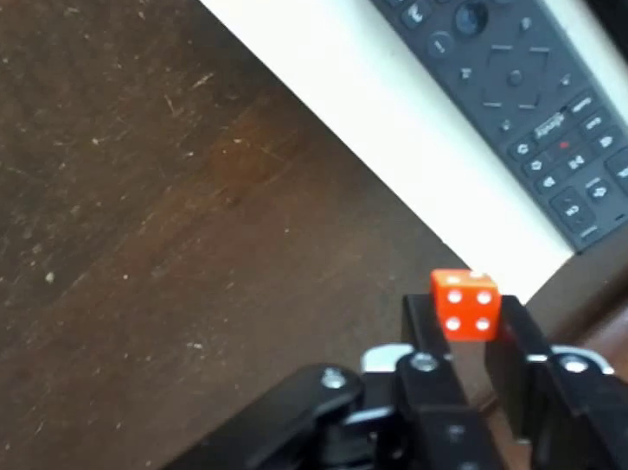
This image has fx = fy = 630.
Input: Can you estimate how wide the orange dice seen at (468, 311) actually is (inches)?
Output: roughly 0.6 inches
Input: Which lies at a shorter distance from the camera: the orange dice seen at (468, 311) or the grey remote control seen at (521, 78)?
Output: the orange dice
